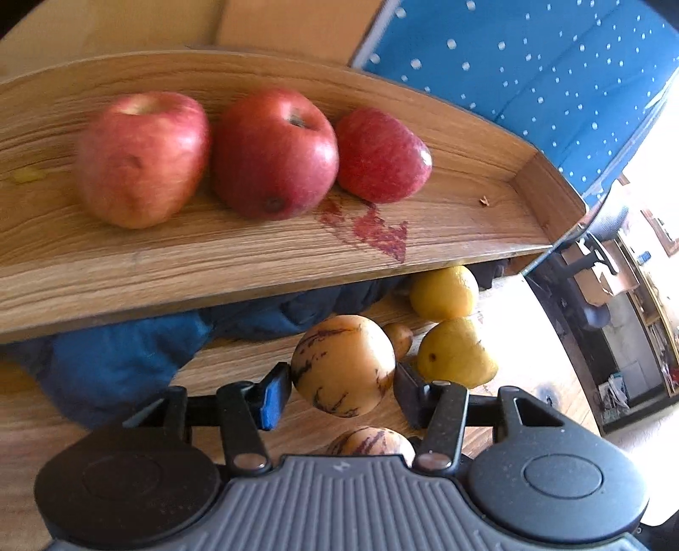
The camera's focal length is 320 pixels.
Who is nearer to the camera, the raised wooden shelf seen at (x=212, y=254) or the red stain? The closer one is the raised wooden shelf.
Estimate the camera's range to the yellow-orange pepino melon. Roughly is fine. 123 millimeters or so.
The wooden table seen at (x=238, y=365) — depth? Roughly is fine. The wooden table sits about 182 millimeters away.
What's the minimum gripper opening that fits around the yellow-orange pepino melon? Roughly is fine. roughly 43 millimeters
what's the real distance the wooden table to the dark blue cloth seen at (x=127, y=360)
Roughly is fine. Close to 72 millimeters.
